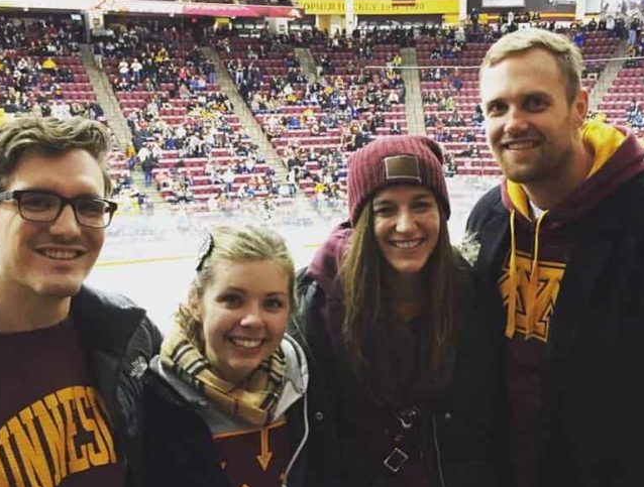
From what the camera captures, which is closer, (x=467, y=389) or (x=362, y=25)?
(x=467, y=389)

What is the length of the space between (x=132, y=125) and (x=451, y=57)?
36.8ft

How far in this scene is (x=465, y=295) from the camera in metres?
1.93

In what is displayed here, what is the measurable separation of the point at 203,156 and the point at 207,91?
4810mm

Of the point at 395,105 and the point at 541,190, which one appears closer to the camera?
the point at 541,190

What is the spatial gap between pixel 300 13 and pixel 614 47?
9.80 metres

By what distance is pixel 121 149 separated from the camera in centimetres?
1506

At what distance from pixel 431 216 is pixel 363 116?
18077 millimetres

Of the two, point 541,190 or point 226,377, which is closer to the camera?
point 226,377

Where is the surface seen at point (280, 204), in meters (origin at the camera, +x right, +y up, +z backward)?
(-0.57, 0.54, -10.00)

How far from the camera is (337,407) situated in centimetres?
184

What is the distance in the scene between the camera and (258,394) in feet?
5.44

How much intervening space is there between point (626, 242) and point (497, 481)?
28.0 inches

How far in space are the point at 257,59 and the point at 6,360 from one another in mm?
21102

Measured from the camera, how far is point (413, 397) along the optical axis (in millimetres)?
1812

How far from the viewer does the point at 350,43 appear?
2323 cm

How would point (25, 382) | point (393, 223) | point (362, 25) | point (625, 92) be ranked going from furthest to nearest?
point (362, 25) → point (625, 92) → point (393, 223) → point (25, 382)

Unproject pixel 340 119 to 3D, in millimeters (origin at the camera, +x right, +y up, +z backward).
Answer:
(491, 3274, -19301)

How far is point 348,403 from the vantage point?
1822 mm

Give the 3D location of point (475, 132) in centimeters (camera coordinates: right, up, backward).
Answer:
(382, 276, -1823)

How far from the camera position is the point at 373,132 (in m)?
18.6

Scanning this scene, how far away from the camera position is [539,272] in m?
2.02

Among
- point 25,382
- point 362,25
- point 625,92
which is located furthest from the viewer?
point 362,25
